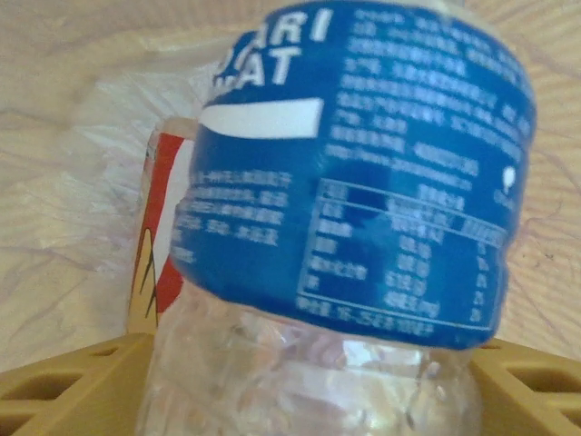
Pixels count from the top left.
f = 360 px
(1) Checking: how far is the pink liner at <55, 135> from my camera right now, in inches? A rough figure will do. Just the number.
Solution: 6
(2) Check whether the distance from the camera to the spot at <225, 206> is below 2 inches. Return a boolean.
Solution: false
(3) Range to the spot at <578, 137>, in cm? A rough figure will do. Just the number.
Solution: 18
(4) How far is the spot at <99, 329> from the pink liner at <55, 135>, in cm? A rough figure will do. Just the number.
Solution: 9
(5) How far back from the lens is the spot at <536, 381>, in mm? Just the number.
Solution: 71
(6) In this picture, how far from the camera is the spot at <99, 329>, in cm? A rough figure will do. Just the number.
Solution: 17
